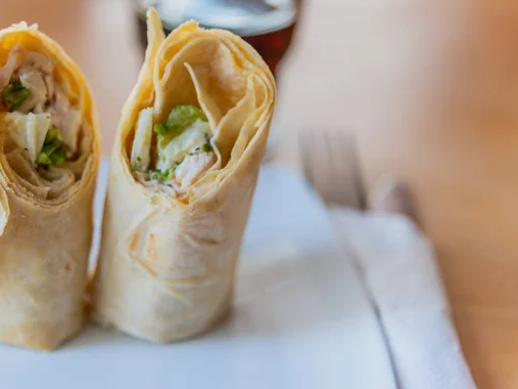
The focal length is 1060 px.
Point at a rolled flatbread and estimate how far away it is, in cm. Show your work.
Location: (181, 181)
Endpoints: (150, 338), (215, 31)
Size in the image = √((215 − 150)² + (338 − 31)²) = 314 px
Physical size ≈ 11.8 cm
Distance from the camera = focal length × physical size ÷ size in the image = 1060 × 11.8 ÷ 314 = 39.8 cm
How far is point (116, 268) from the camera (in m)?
0.42
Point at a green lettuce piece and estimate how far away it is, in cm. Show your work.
Location: (178, 122)
Endpoints: (157, 137), (198, 107)
Size in the image = √((198 − 157)² + (137 − 107)²) = 51 px
Physical size ≈ 1.9 cm
Distance from the camera = focal length × physical size ÷ size in the image = 1060 × 1.9 ÷ 51 = 39.5 cm
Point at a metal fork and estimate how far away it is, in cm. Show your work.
Location: (333, 167)
Endpoints: (312, 131), (359, 209)
Size in the image = √((359 − 312)² + (209 − 131)²) = 91 px
Physical size ≈ 4.7 cm
Distance from the camera = focal length × physical size ÷ size in the image = 1060 × 4.7 ÷ 91 = 54.7 cm
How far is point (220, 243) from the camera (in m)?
0.41
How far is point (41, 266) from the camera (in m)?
0.40
